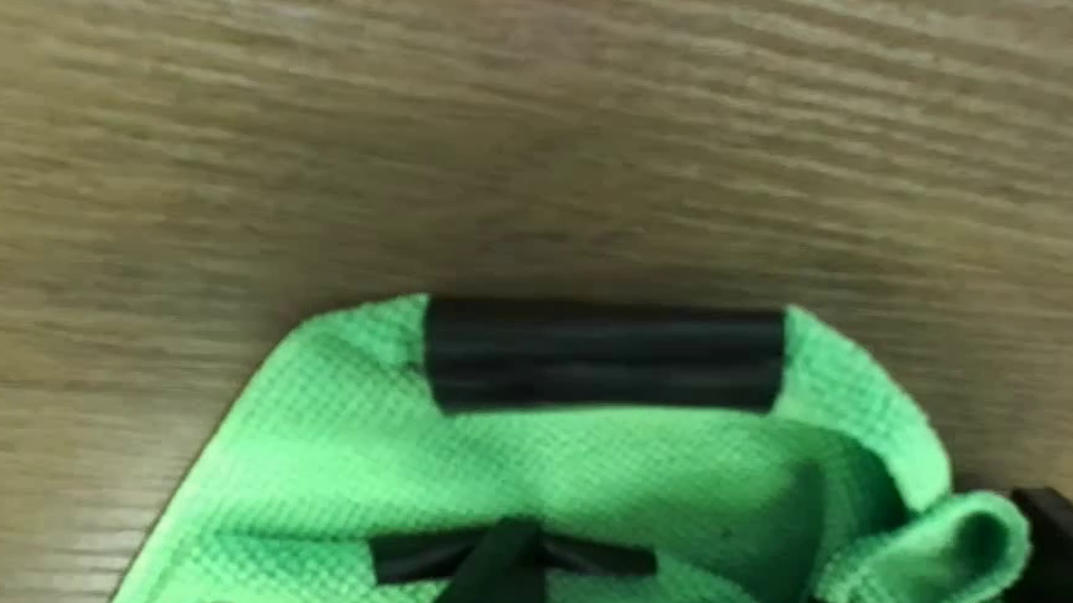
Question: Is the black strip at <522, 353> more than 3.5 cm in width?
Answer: no

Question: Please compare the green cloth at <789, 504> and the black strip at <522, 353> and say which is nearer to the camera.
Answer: the black strip

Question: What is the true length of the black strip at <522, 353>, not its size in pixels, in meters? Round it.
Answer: about 0.05 m

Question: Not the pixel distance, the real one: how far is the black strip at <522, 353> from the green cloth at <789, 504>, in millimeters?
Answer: about 54 mm

